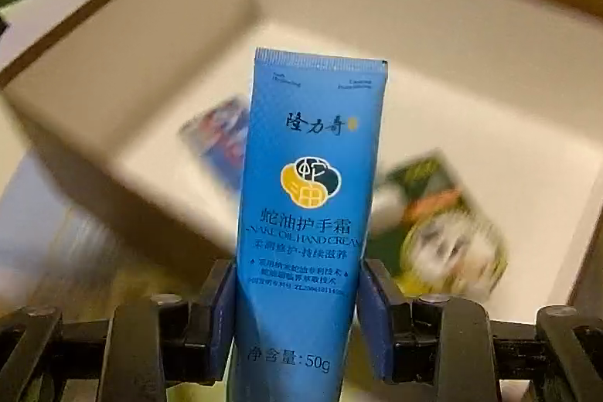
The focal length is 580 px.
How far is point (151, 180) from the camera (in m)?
0.42
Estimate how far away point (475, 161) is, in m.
0.40
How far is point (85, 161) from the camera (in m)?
0.29
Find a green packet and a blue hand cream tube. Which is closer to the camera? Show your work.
Green packet: at (429, 233), depth: about 36.1 cm
Blue hand cream tube: at (313, 125), depth: about 15.0 cm
Compare the depths: 15.0 < 36.1
Closer to the camera: blue hand cream tube
